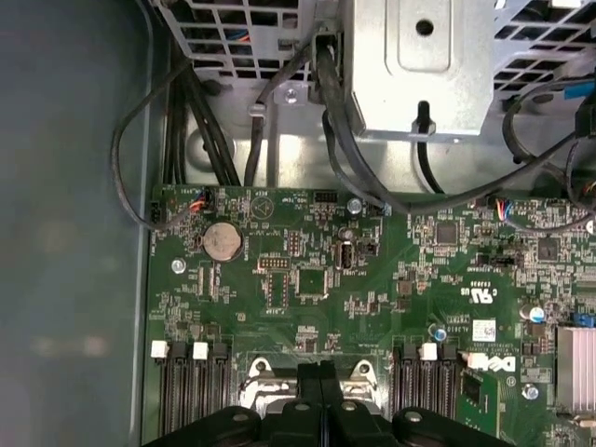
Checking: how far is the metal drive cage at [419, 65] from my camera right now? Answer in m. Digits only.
0.123
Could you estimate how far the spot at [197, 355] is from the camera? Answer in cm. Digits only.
18.1
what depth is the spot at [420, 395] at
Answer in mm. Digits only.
197
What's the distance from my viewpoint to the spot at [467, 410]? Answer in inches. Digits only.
7.3
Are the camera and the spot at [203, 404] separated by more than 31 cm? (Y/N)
N
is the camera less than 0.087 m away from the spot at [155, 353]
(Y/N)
N
